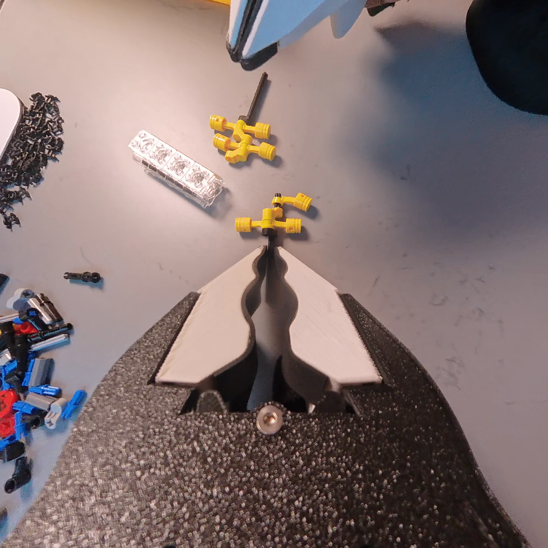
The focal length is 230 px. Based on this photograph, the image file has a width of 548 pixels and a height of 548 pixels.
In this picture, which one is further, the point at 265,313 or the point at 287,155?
the point at 287,155

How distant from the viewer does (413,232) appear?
0.152 m

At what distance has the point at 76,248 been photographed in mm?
167

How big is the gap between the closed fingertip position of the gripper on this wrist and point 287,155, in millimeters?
76

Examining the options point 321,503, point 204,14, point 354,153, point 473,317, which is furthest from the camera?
point 204,14

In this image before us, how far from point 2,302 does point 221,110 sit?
0.694 feet

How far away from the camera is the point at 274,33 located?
85mm

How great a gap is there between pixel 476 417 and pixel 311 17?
205 millimetres

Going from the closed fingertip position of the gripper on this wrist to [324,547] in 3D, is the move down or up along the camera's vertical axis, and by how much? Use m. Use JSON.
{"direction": "down", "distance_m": 0.058}

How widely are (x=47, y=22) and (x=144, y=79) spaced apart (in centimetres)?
12.3

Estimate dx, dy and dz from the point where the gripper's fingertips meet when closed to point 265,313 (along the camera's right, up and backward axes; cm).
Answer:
(-0.5, -4.0, 0.4)

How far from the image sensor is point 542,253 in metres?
0.143

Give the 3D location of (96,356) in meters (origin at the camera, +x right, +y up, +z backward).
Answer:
(-0.116, -0.054, -0.150)

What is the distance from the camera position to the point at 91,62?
7.87 inches

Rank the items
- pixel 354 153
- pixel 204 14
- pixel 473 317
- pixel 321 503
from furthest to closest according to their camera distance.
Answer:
pixel 204 14
pixel 354 153
pixel 473 317
pixel 321 503

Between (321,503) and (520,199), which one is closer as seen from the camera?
(321,503)

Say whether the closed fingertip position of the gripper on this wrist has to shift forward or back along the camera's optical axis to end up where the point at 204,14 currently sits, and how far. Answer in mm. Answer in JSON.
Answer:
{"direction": "forward", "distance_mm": 48}

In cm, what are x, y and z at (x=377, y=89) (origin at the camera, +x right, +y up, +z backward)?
(7.8, 14.0, -17.5)

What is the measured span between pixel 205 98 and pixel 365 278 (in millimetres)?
188

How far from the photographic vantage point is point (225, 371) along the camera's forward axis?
6.6cm

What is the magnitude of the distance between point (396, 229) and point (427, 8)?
0.192 m

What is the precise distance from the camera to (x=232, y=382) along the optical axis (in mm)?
68

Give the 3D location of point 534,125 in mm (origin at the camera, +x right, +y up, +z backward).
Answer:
(181, 103, -160)

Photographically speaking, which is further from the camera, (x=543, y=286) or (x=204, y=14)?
(x=204, y=14)

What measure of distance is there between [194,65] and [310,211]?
0.162m

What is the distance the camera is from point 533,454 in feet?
0.403

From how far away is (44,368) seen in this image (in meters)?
0.146
